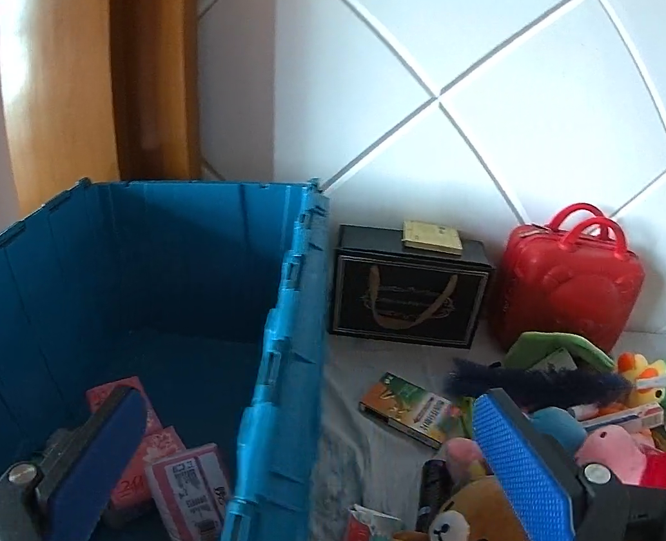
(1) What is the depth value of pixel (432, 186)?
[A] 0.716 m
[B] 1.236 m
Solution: A
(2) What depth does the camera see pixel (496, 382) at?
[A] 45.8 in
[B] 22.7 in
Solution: B
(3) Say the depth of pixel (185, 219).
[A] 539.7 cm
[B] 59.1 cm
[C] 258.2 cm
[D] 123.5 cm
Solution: B
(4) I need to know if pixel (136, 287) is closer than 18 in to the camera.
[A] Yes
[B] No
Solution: B
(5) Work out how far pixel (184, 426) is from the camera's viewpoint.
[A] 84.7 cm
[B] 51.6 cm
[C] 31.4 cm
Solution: B
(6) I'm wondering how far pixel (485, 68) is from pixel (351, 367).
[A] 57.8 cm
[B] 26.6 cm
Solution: A
